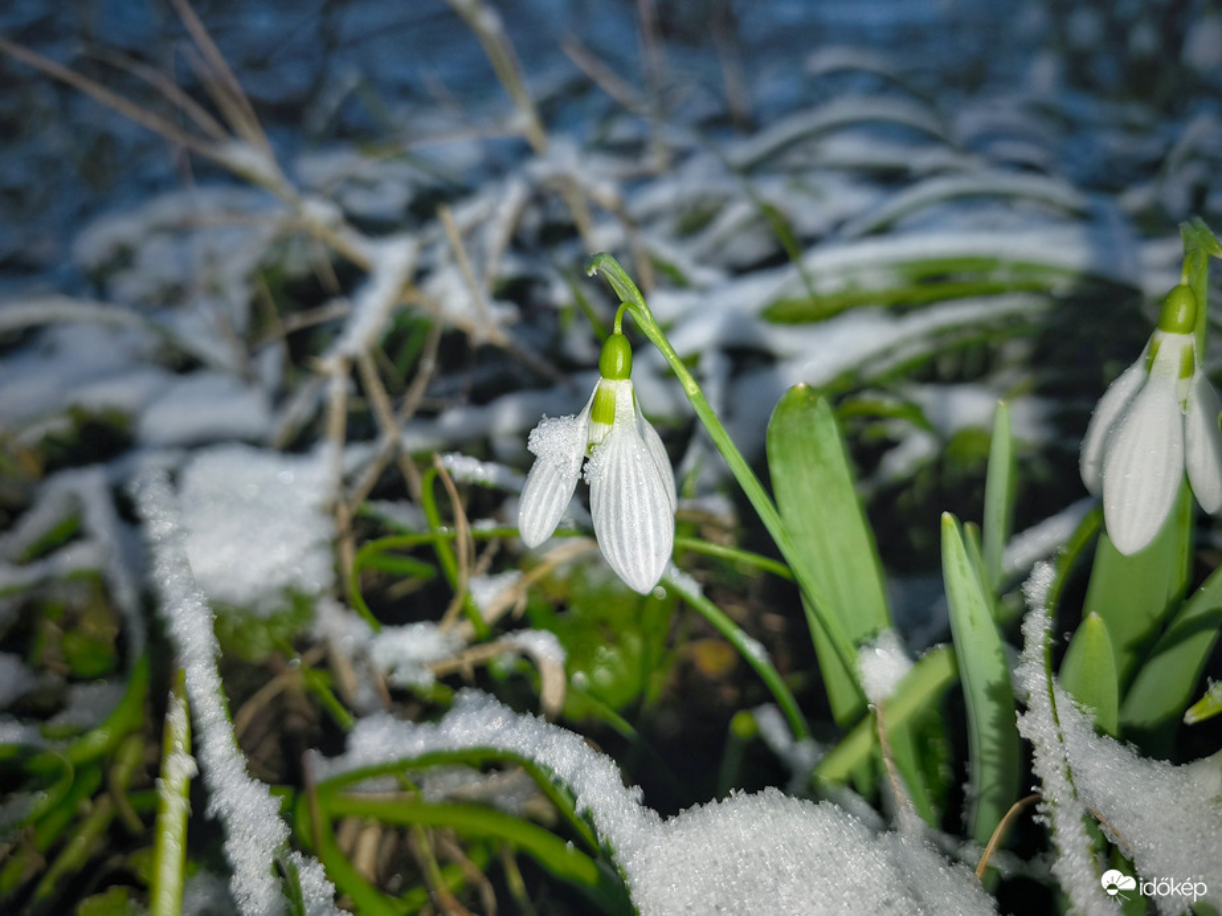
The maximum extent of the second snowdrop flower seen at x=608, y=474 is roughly 2.9 cm.
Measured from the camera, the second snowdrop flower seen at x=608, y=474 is 10.0 cm away.
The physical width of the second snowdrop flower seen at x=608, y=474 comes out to 1.7 cm.
